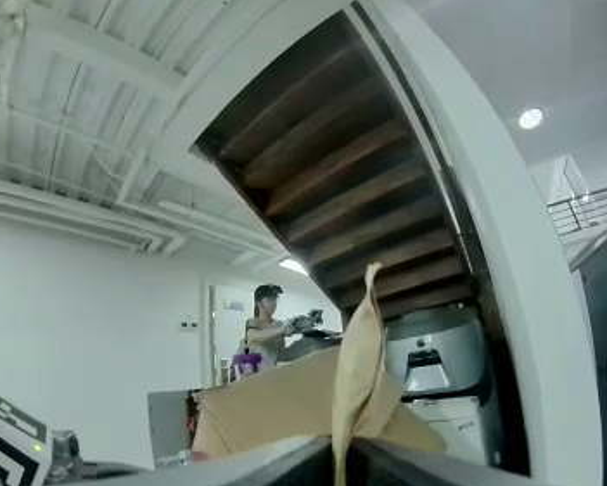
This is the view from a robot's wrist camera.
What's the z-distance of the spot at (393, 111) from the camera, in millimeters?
about 1483 mm
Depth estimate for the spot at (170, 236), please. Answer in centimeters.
about 243.9 cm
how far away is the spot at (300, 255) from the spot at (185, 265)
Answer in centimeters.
about 141.7 cm
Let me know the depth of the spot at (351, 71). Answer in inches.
about 55.5 in
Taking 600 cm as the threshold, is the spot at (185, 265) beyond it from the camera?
nope
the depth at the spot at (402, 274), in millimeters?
about 2083 mm
